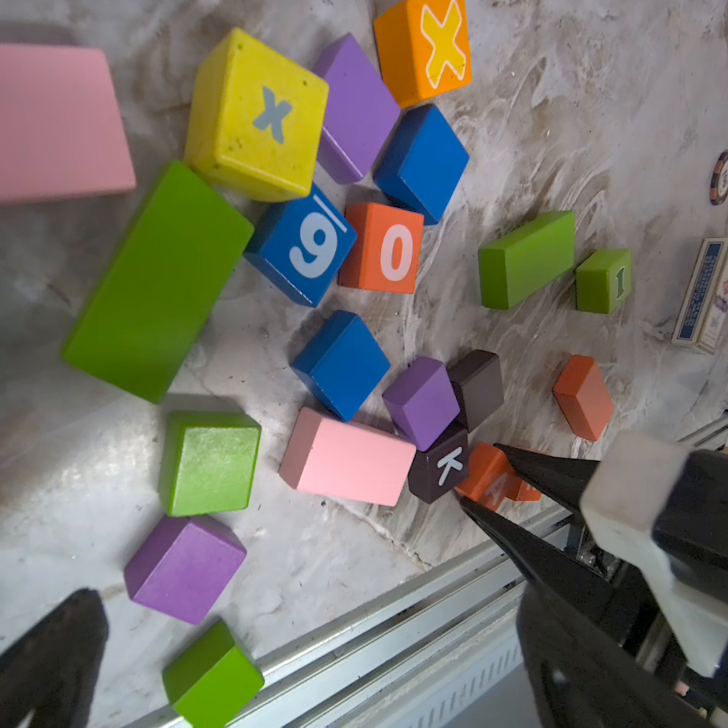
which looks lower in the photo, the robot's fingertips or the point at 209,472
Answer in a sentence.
The robot's fingertips are lower in the photo.

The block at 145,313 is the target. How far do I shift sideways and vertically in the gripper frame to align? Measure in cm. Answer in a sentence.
The in-plane displacement from the gripper axis to the block at 145,313 amounts to 4.7 cm left and 4.7 cm up.

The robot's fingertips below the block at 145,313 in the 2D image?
Yes.

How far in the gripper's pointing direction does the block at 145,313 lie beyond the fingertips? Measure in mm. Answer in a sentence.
To be level with the block at 145,313, the gripper must still advance 50 mm.

